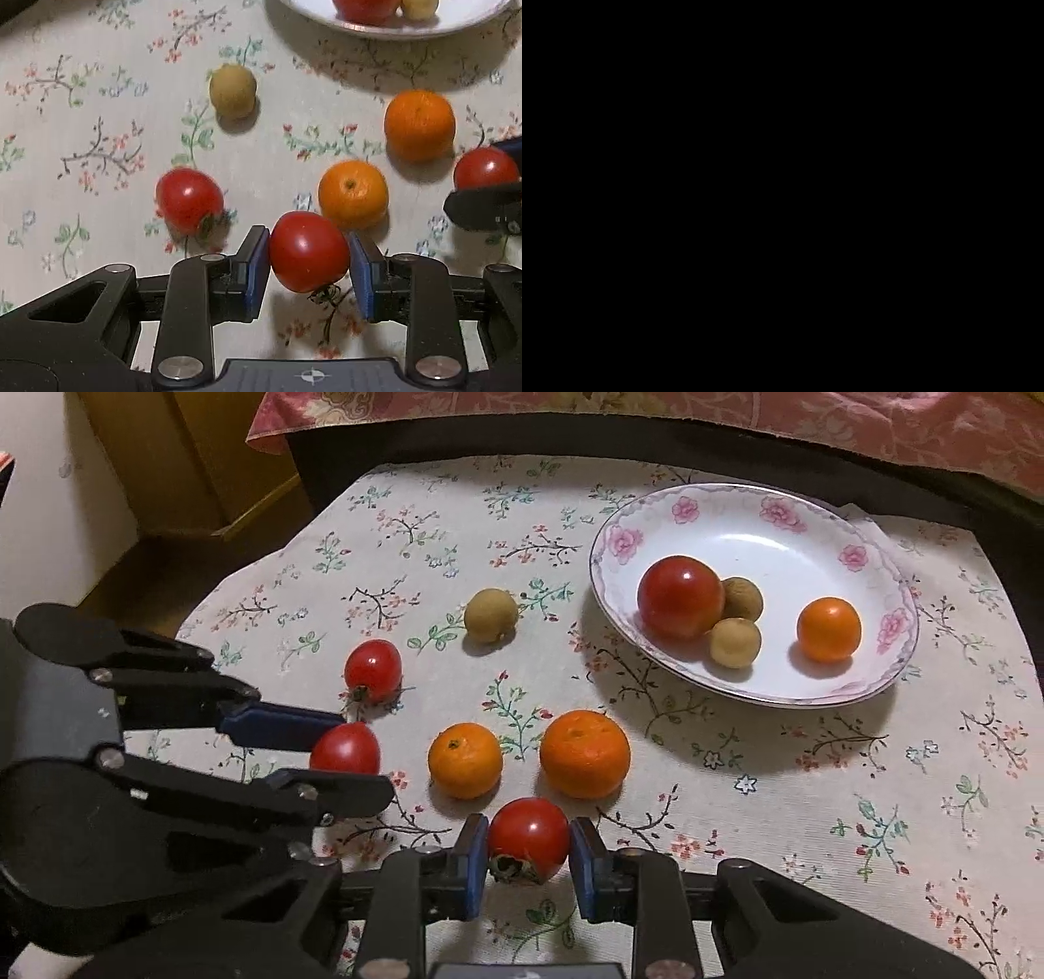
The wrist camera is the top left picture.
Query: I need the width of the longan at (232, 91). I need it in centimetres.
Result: 2.6 centimetres
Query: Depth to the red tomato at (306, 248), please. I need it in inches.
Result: 5.5 inches
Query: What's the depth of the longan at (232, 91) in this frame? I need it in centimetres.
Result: 22.9 centimetres
